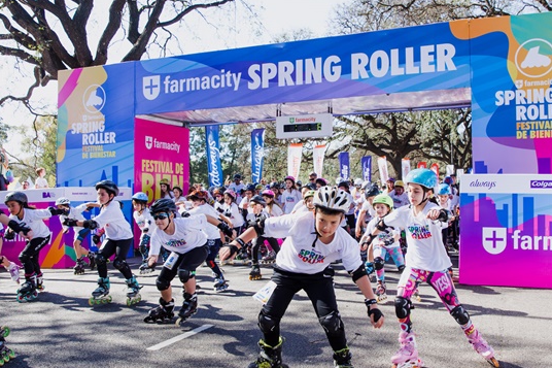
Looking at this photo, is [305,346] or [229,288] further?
[229,288]

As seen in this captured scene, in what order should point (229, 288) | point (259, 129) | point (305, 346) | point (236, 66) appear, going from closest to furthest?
1. point (305, 346)
2. point (229, 288)
3. point (236, 66)
4. point (259, 129)

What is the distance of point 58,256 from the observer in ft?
43.3

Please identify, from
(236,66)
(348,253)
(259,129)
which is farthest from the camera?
(259,129)

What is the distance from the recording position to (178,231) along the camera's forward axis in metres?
6.99

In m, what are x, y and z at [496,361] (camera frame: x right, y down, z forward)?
(2.17, 1.74, 5.21)

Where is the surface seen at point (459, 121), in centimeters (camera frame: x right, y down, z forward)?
(982, -335, 2844)

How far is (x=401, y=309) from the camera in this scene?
5.05 metres

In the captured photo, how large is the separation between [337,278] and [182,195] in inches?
273

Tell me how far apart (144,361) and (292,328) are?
6.59 feet

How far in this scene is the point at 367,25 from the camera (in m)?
24.2

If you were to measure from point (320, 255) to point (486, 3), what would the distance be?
18576 millimetres

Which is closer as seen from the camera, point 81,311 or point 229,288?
point 81,311

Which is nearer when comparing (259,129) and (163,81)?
(163,81)

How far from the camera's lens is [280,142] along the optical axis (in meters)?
36.4

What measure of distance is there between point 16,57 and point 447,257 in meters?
20.7

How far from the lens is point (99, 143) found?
48.3 feet

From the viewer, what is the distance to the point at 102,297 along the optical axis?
326 inches

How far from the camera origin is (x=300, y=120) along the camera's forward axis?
42.8 feet

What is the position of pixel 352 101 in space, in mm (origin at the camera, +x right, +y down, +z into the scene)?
(1853, -1992, 12811)

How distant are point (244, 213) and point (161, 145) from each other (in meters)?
3.44

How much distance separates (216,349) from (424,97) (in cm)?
848

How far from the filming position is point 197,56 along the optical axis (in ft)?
43.6
